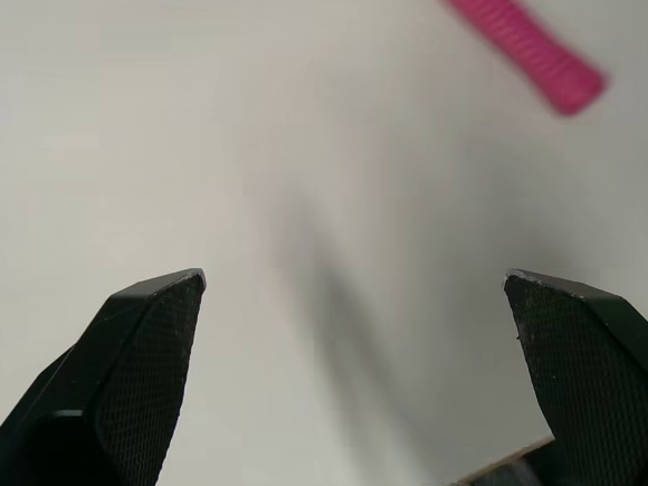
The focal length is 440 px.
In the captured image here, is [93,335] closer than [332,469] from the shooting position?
Yes

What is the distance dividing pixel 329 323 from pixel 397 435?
0.05 meters

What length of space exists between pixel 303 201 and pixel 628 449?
0.14 meters

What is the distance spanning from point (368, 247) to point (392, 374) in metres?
0.05

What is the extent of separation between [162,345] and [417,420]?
0.385 feet

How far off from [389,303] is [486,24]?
12.9cm

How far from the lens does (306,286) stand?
176 millimetres

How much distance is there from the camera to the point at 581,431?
0.235 feet

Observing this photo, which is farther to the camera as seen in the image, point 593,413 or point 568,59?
point 568,59

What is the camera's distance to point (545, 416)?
8.3cm

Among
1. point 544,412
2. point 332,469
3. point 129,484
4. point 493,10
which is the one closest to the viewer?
point 129,484

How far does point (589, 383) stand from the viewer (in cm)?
7.0

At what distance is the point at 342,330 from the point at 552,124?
124 mm

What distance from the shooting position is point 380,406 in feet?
0.54

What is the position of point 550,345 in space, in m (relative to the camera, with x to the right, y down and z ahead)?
(0.042, 0.019, 0.082)

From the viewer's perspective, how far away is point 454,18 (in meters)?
0.20

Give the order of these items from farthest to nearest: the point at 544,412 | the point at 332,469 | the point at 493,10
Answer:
the point at 493,10
the point at 332,469
the point at 544,412

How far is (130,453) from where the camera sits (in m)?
0.06

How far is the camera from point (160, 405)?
73 mm

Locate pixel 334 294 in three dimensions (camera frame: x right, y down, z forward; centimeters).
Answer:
(0.4, 2.0, 17.5)

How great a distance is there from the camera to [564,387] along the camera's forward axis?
77 mm

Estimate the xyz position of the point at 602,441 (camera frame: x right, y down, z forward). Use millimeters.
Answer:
(42, 30, 66)

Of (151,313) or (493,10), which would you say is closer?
(151,313)
